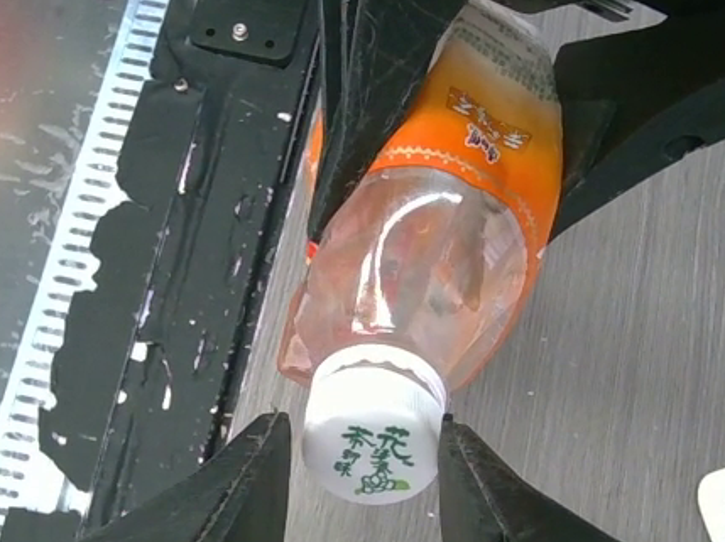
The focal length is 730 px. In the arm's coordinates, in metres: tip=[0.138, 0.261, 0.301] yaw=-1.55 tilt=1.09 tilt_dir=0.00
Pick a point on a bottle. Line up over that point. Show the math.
Bottle: at (423, 252)
Going straight down, the gripper lands at: (359, 435)
Offset right in the picture ≈ 0.015 m
Offset up in the picture ≈ 0.043 m
Picture right, in the arm's axes = (cos(yaw), sin(yaw)) = (cos(-1.55), sin(-1.55)) = (0.021, -1.000)
Picture up, in the arm's axes = (-sin(yaw), cos(yaw)) = (1.000, 0.021)
Move = offset right * picture right + offset up * picture up = 0.015 * (0.021, -1.000) + 0.043 * (1.000, 0.021) = (0.043, -0.014) m
Target = tip + move = (0.138, 0.261) + (0.043, -0.014) = (0.181, 0.247) m
Length of the move = sqrt(0.043^2 + (-0.014)^2) = 0.045 m
Lined up already (within 0.02 m)? 0.045 >= 0.02, so no
